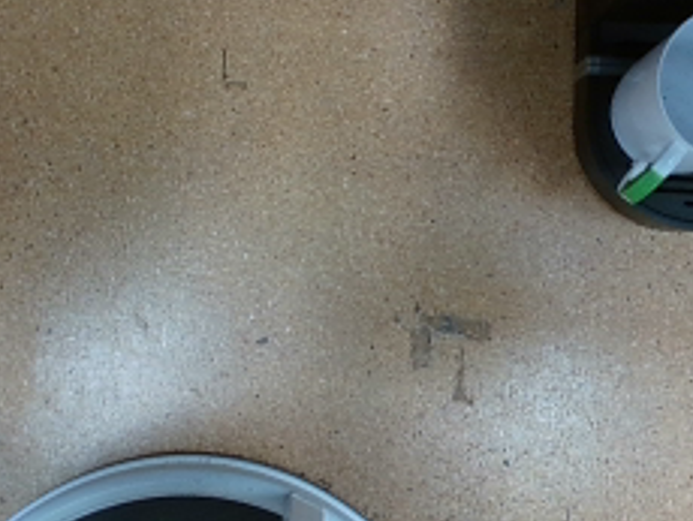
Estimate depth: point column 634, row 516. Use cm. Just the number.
52.0
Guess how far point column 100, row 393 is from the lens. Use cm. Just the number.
51.5
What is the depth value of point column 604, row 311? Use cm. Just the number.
52.0
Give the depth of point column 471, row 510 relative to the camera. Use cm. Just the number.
51.8
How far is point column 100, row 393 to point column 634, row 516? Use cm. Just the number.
30.1
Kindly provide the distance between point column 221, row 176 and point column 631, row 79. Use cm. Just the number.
22.4
